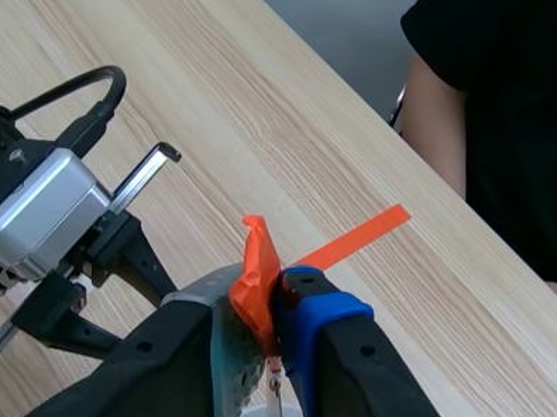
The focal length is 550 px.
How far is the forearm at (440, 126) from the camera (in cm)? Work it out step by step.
Actual size: about 8.0 cm
Endpoints: (402, 127), (464, 126)
Apparent size = sqrt((464 - 402)^2 + (127 - 126)^2) = 62 px
Depth = focal length * actual size / apparent size = 550 * 8.0 / 62 = 71.0 cm
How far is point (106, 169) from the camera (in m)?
0.493
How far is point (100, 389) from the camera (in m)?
0.077
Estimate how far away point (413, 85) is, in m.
0.719
